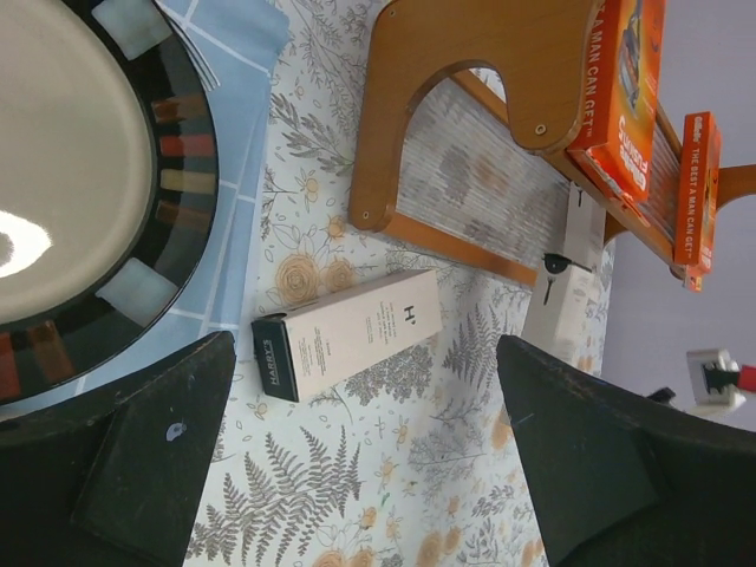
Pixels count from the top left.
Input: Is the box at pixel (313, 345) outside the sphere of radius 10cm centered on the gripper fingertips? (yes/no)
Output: Yes
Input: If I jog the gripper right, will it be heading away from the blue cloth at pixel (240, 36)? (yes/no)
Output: Yes
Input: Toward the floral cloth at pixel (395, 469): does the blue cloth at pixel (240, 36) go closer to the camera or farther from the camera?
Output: Farther
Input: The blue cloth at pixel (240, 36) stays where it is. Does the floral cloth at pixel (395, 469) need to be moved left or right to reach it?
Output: Left
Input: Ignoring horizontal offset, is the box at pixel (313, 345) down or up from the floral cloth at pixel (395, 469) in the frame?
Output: Up
